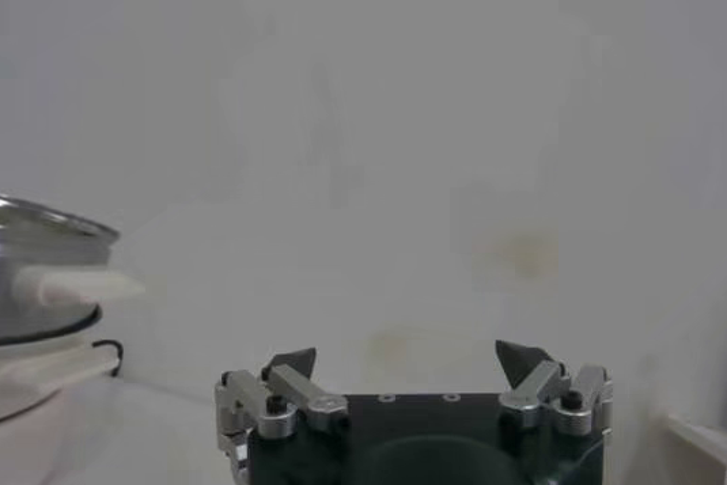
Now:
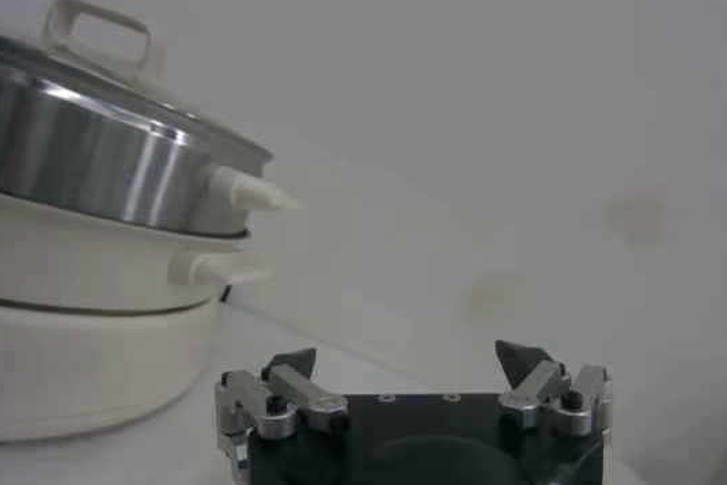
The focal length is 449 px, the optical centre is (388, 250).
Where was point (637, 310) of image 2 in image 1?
[535, 342]
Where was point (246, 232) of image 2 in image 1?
[96, 317]
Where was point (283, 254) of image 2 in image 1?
[177, 318]
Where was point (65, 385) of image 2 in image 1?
out of view
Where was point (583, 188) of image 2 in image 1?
[471, 228]
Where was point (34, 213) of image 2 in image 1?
out of view
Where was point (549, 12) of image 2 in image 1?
[423, 62]
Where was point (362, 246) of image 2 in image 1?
[258, 303]
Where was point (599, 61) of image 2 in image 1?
[475, 106]
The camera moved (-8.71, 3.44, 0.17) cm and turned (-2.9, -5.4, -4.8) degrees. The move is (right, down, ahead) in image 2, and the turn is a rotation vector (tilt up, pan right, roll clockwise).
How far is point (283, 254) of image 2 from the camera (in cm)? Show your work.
Same point in image 1: (177, 318)
Lens distortion: small
Without the rotation = (177, 318) rotated by (2.9, 5.4, 4.8) degrees = (224, 277)
Shift in x = 224 − 283 = -59 px
Pixels from centre = 224 − 388 = -164 px
Depth = (focal length × move right − pixels from centre × move ahead) ÷ shift = (449 × (-8.71) − (-164) × 0.17) ÷ (-59) = (-3910.79 − (-27.88)) ÷ (-59) = -3882.91 ÷ (-59) = 65.8 cm
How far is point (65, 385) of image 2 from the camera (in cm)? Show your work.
Same point in image 1: out of view, so can't triangulate
Depth by eye ≈ 26.8 cm
